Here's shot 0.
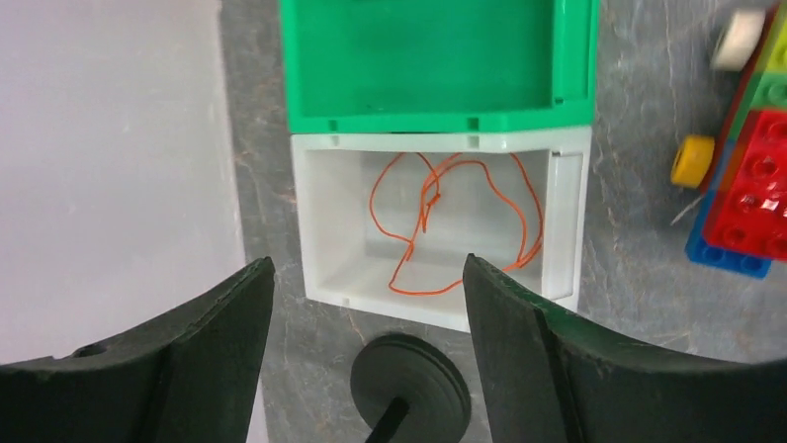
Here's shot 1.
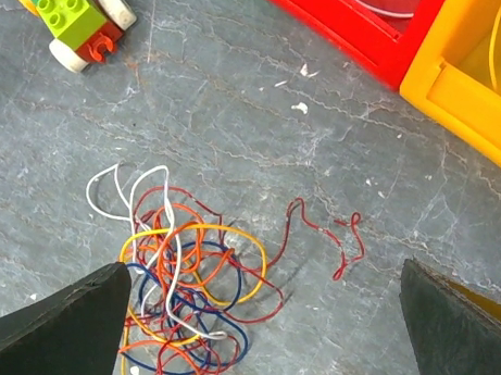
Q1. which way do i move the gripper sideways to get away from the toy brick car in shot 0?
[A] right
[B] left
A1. B

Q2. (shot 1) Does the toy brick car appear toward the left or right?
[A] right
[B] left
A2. B

